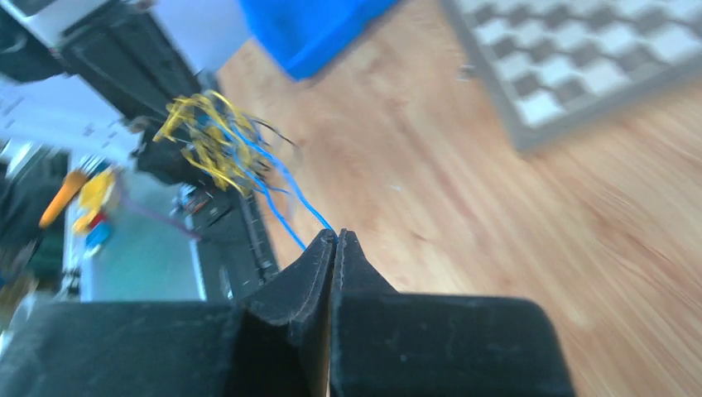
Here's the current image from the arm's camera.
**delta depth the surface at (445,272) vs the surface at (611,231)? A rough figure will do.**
3 inches.

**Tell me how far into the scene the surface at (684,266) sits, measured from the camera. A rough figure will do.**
12 inches.

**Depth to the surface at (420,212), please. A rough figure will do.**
17 inches.

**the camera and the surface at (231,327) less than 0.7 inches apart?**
No.

